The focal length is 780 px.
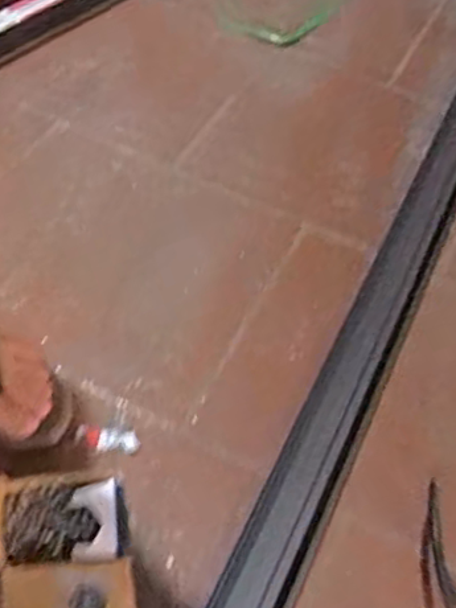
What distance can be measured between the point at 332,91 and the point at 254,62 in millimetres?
152

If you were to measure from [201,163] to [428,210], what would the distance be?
0.336 m

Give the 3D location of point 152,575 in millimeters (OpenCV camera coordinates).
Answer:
(-72, 264, 738)

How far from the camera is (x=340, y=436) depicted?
0.863 meters

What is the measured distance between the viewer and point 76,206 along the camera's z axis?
3.550ft

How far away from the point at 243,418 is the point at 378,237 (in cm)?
34.2

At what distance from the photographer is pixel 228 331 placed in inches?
38.78

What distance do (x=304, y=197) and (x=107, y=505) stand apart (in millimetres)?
601

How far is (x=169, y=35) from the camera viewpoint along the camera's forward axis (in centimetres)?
150.0

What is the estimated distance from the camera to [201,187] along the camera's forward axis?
1156mm

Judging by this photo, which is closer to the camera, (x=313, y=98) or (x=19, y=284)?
(x=19, y=284)

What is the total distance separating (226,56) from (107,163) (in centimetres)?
43.8

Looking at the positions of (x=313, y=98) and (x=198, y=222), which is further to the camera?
(x=313, y=98)

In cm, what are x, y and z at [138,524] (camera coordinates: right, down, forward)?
(-9.1, 22.5, 77.8)

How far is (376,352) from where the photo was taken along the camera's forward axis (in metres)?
0.941

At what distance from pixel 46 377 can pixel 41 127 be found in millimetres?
503

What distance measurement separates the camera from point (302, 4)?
1594 mm

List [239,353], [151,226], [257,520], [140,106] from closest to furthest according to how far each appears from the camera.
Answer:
1. [257,520]
2. [239,353]
3. [151,226]
4. [140,106]

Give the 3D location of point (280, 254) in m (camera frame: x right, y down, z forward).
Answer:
(0.070, -0.065, 1.086)

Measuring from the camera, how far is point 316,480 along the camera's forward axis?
2.731 feet

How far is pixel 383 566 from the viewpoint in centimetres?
79.9

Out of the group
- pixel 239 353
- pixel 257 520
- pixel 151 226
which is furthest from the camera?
pixel 151 226

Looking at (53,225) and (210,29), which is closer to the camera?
(53,225)
